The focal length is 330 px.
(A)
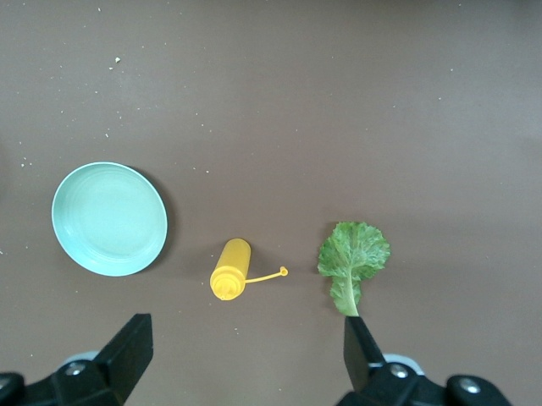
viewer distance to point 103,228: 0.57m
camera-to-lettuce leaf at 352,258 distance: 0.56m
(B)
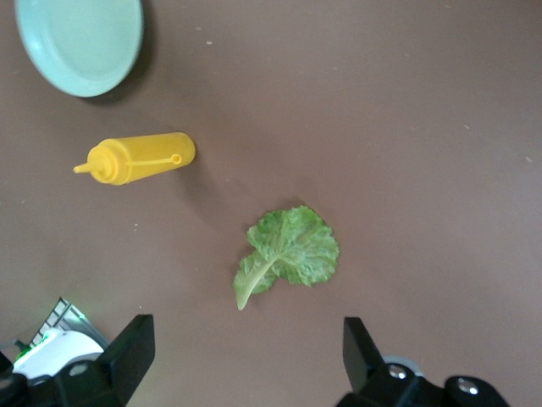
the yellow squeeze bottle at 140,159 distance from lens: 0.33m
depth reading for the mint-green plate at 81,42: 0.46m
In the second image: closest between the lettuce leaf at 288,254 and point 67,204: the lettuce leaf at 288,254
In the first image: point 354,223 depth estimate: 0.56m
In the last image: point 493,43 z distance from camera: 0.33m
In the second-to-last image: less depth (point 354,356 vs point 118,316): point 354,356
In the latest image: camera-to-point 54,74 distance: 0.47m
